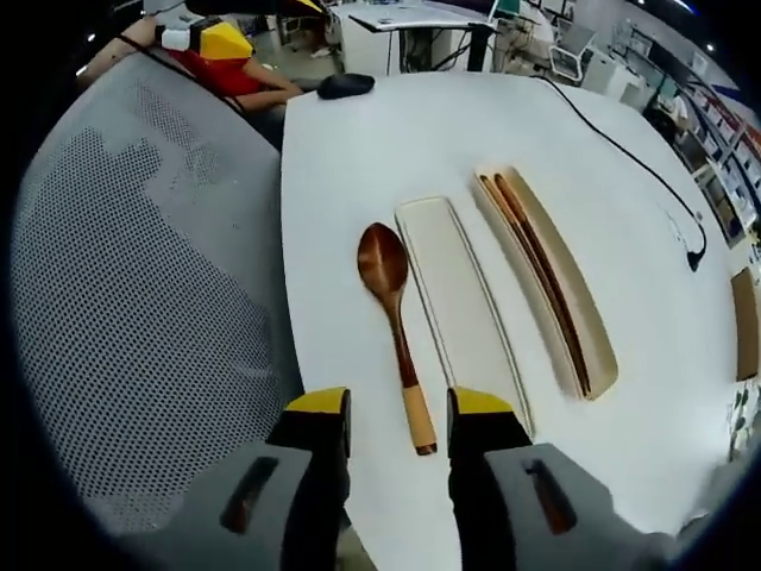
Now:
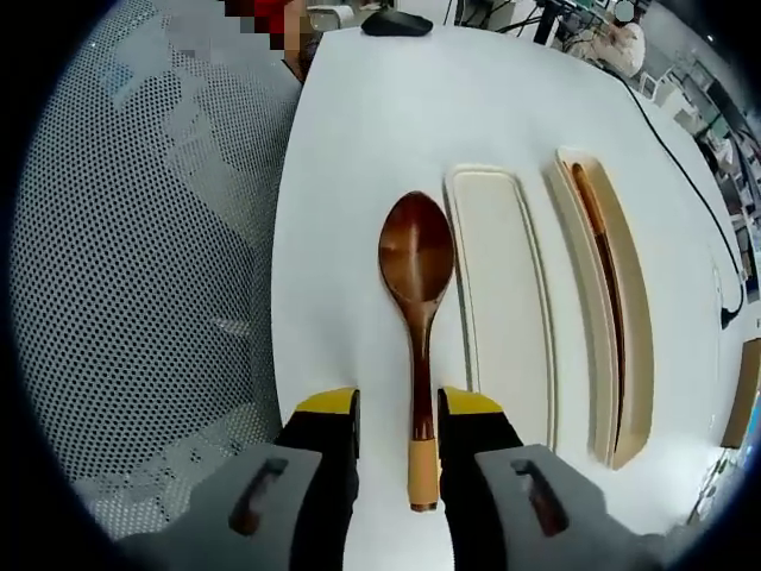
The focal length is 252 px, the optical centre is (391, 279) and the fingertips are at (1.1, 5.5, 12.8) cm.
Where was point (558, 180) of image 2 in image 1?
[479, 191]
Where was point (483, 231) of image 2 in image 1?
[427, 242]
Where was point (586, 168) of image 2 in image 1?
[505, 175]
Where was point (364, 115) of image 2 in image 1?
[332, 173]
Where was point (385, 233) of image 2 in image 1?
[360, 254]
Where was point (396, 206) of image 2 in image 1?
[364, 235]
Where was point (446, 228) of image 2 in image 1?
[399, 244]
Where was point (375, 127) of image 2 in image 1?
[341, 181]
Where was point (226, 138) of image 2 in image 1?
[219, 201]
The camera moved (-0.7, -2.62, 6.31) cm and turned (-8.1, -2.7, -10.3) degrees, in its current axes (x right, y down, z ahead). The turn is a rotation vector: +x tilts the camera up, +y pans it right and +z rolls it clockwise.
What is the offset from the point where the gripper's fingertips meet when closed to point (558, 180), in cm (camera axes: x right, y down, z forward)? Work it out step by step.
Match in image 1: (479, 191)
Lens distortion: too large to triangulate
Estimated depth: about 14.5 cm
Right of the camera: about 12.2 cm
Down from the camera: about -7.3 cm
From the fingertips = (right, down, depth) - fingertips = (12.2, -7.3, 14.5) - (1.1, 5.5, 12.8) = (11.1, -12.8, 1.7) cm
Between the fingers? no
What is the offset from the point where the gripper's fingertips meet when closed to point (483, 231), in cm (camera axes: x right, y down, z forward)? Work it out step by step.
Match in image 1: (427, 242)
Lens distortion: too large to triangulate
Estimated depth: about 14.4 cm
Right of the camera: about 5.5 cm
Down from the camera: about -2.9 cm
From the fingertips = (right, down, depth) - fingertips = (5.5, -2.9, 14.4) - (1.1, 5.5, 12.8) = (4.4, -8.4, 1.6) cm
Between the fingers? no
